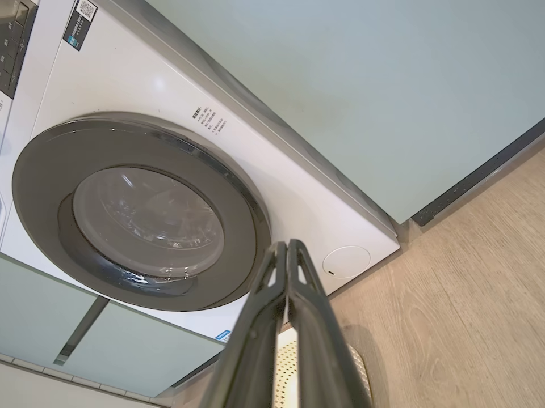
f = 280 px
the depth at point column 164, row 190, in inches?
20.8 inches.
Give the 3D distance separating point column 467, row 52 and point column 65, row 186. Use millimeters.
Approximately 695 millimeters.
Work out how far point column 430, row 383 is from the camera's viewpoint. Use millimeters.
About 448 millimeters.
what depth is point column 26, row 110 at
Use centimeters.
Maybe 44.5 centimeters.
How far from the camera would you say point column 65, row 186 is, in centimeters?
Estimated at 49.8 centimeters.
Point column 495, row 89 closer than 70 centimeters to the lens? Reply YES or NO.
YES
